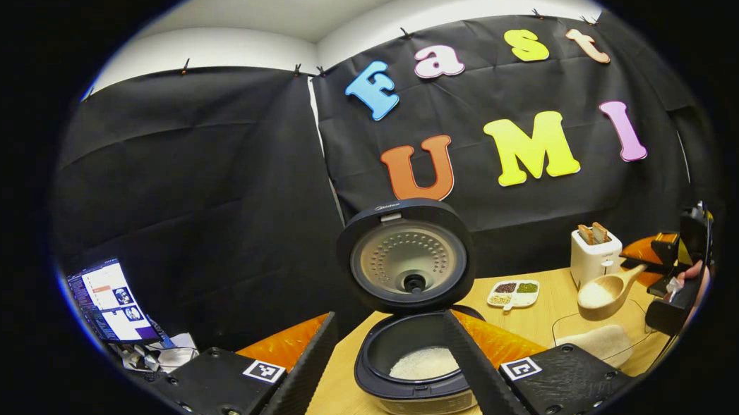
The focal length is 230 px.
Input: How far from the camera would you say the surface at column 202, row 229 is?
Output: 66.1 centimetres from the camera.
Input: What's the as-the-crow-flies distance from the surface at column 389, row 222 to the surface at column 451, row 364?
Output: 32.5 centimetres
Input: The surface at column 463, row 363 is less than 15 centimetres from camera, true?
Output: yep
